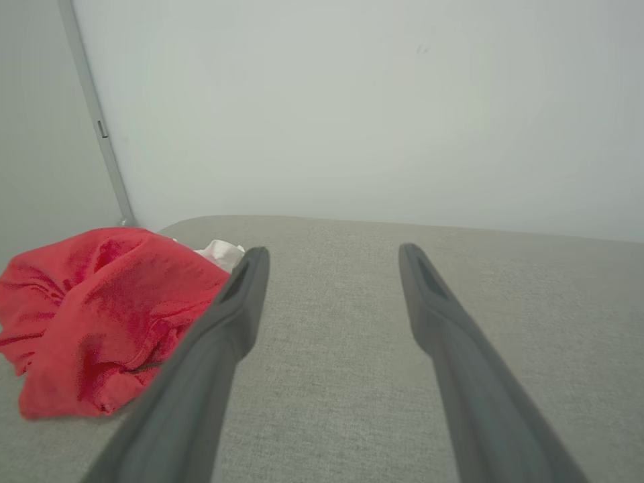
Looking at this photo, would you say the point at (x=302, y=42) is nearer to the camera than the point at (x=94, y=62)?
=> Yes.
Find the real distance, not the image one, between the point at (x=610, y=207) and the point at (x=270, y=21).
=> 739 millimeters.
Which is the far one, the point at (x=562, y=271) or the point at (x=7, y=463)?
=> The point at (x=562, y=271).
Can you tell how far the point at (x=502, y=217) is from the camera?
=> 649 millimeters.
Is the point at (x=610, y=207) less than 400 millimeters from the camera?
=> No.
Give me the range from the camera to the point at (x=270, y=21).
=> 576 millimeters.
